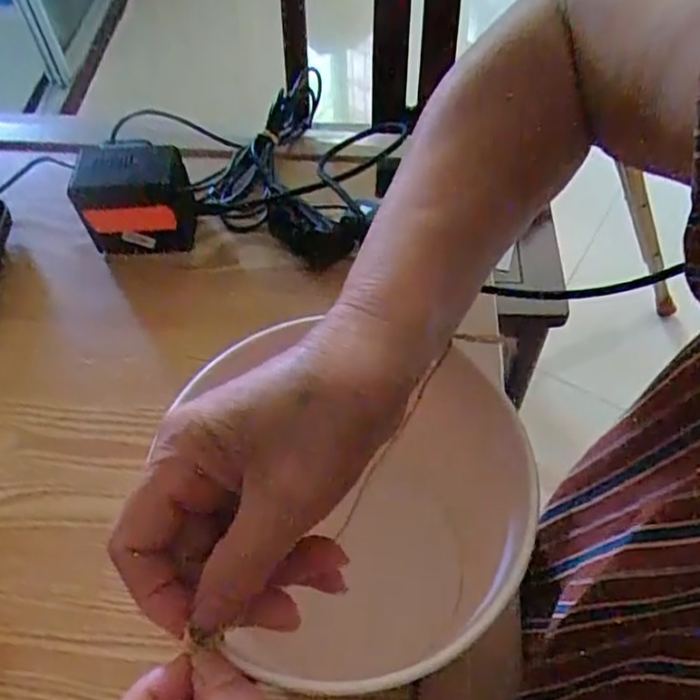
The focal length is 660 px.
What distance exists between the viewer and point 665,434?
1.022 feet

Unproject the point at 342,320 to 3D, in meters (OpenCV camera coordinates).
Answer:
(-0.003, -0.011, 0.248)

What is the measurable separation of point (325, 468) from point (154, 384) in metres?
0.27

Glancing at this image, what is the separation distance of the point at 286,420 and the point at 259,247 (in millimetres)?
322

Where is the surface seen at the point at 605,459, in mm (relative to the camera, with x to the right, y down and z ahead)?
(136, 58, 350)

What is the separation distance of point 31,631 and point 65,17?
7.177 feet

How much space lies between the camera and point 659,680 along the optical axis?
0.28 metres

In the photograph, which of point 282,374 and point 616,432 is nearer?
point 282,374

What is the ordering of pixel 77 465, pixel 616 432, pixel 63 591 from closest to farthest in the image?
pixel 616 432 < pixel 63 591 < pixel 77 465

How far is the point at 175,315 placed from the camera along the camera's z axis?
1.648 feet

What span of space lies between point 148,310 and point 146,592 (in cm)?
30.9

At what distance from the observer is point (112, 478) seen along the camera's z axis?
0.42 meters

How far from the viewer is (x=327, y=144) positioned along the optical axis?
2.026 ft

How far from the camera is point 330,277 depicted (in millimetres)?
513

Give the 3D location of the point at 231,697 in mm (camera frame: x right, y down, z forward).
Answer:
(-39, 113, 214)

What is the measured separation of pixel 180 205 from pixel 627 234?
123.4cm

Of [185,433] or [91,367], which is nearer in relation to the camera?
[185,433]

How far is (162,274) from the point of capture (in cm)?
52.1

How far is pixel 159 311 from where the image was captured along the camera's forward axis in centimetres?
50.5

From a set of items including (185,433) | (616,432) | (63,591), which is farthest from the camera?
(63,591)

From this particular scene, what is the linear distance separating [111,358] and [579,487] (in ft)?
1.09

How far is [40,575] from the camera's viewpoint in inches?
15.29

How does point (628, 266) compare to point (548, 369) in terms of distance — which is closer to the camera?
point (548, 369)
